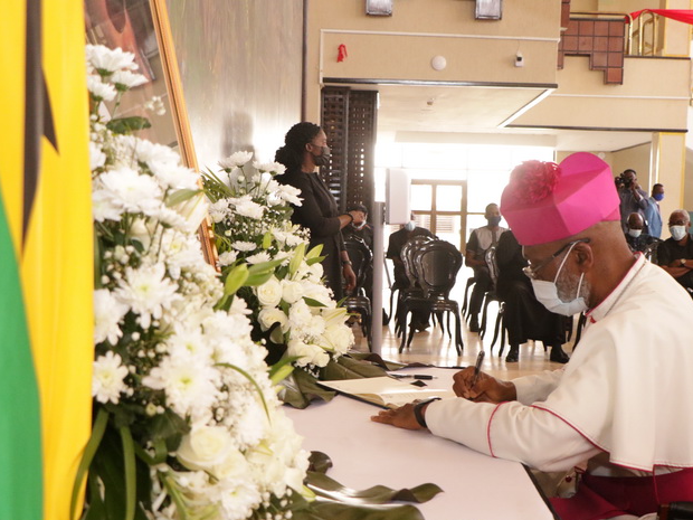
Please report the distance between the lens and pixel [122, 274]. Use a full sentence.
The estimated depth of pixel [122, 274] from the camera is 192.3 cm.

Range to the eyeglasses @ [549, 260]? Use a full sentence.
From where the picture was taken, the eyeglasses @ [549, 260] is about 281.3 cm away.

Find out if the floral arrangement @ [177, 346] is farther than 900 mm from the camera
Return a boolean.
true

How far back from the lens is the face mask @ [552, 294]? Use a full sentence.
In this image, the depth of the face mask @ [552, 294] is roughly 291.2 cm.

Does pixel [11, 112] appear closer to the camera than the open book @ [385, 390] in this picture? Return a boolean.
true

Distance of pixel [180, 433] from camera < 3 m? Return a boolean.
true

